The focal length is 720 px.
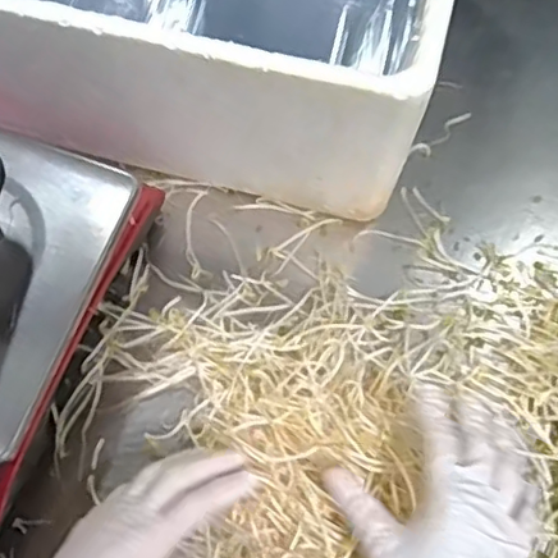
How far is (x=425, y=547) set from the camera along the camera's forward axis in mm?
443

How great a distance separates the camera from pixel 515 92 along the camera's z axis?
2.286ft

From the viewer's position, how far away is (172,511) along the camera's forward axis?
441 millimetres

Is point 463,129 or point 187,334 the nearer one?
point 187,334

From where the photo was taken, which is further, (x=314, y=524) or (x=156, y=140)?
(x=156, y=140)

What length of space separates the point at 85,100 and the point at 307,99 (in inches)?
7.28

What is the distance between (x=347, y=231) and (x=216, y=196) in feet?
0.387

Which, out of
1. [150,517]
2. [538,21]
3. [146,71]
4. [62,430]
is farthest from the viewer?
[538,21]

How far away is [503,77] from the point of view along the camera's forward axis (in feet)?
2.298

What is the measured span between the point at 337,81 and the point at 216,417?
0.271m

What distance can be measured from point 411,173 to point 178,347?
255mm

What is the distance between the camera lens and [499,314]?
2.008 feet

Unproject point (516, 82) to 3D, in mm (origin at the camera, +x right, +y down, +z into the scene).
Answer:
(223, -188, 700)

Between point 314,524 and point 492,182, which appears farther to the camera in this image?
point 492,182

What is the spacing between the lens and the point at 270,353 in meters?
0.588

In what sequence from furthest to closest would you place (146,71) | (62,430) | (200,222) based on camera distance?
(200,222) > (62,430) > (146,71)

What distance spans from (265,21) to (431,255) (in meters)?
0.250

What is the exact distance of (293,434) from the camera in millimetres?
551

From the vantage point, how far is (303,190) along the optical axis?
59.8 cm

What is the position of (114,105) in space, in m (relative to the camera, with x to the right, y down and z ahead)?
(-0.127, -0.134, 0.540)

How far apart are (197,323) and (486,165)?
0.298m

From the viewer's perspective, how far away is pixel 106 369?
1.919 ft

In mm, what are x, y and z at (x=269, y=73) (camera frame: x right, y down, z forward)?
(-6, -134, 465)
